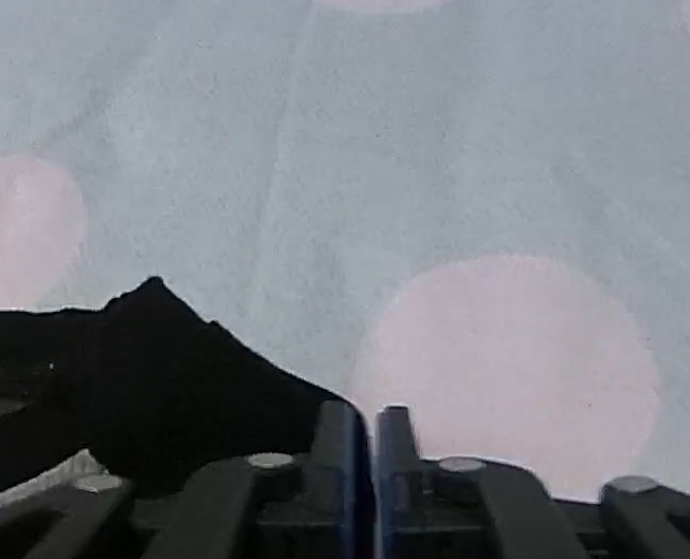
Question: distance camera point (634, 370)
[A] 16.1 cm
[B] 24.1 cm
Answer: A

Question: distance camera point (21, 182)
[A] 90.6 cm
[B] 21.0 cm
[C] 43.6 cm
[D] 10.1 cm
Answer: B

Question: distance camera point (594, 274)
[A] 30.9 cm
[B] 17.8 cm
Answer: B

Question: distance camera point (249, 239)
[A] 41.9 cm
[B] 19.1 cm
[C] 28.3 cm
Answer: B

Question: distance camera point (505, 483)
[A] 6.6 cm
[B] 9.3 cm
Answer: B

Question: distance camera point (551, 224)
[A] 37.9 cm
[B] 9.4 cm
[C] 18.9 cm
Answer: C

